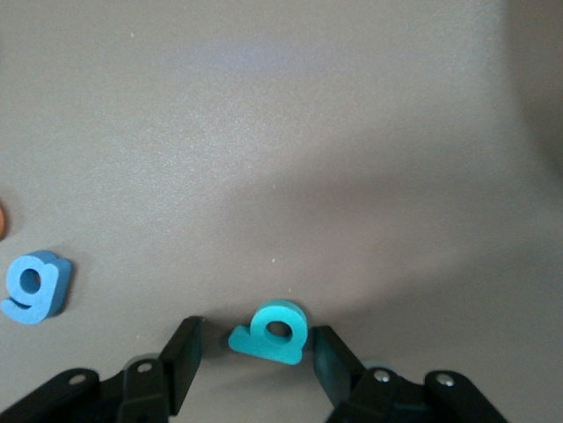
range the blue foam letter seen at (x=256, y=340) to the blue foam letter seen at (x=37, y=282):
0.107 metres
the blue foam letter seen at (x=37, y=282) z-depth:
0.158 metres
